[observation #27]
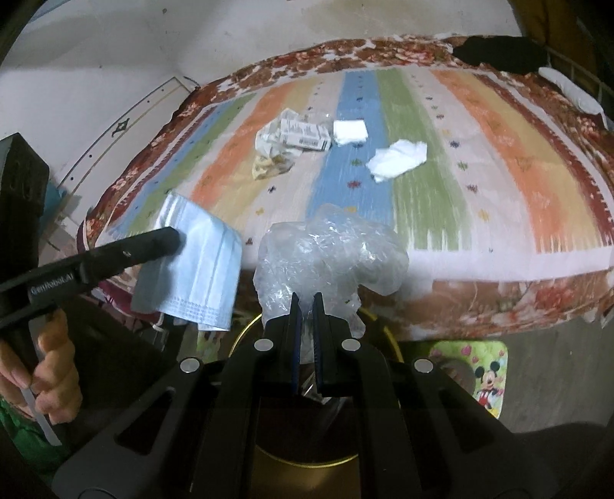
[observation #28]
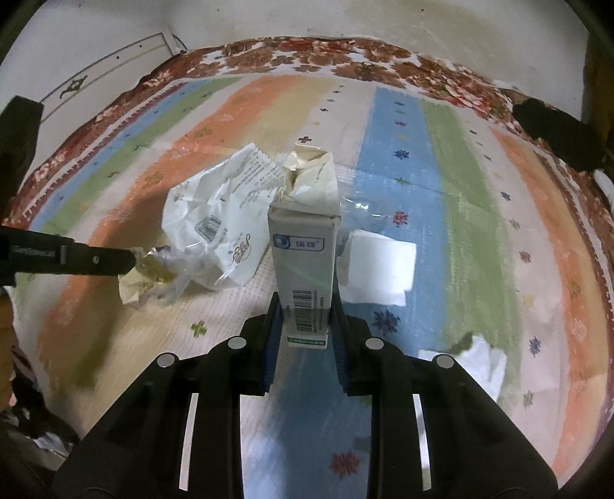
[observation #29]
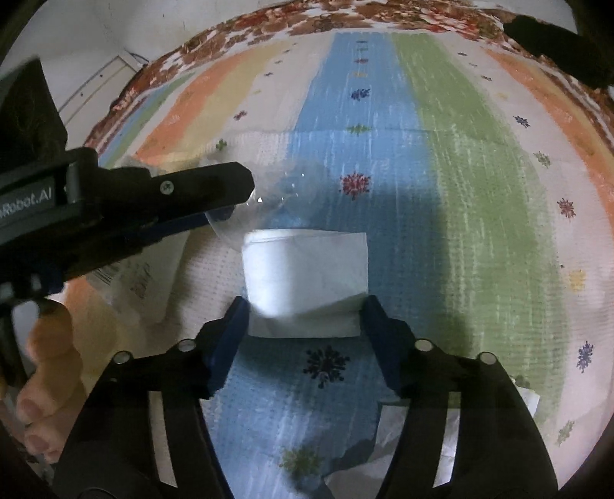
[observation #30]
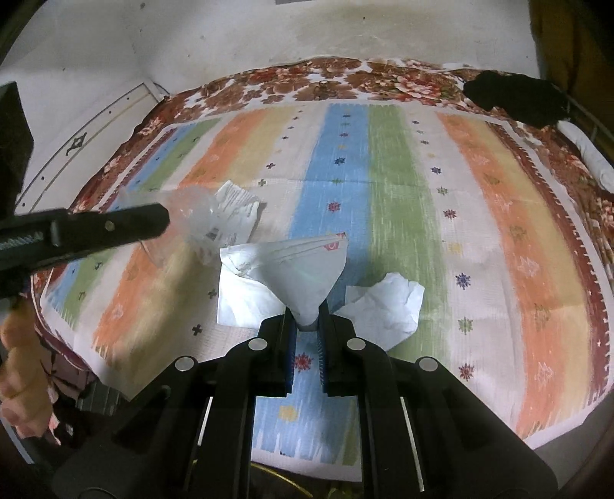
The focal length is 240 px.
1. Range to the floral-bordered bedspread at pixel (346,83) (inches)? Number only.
28.4
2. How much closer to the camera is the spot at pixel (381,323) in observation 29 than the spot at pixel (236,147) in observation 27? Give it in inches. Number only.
19.0
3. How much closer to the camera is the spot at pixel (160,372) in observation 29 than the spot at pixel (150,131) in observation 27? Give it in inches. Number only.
35.9
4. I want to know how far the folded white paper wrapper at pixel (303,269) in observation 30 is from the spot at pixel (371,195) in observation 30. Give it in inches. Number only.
12.1
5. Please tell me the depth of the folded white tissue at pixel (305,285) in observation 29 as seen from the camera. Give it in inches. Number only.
4.5
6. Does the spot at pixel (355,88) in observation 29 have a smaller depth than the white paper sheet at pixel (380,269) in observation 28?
No
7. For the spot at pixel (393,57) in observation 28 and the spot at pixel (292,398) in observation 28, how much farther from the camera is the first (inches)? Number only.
18.1
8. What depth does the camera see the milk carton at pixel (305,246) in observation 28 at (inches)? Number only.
3.3
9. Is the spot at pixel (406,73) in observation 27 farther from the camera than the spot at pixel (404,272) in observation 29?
Yes
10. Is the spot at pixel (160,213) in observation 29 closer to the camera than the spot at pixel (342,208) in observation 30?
Yes
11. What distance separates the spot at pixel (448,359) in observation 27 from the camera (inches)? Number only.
15.7
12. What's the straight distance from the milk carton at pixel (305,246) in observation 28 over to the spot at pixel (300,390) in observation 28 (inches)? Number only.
4.7
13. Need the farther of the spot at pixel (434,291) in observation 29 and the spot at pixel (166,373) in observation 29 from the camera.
spot at pixel (434,291) in observation 29
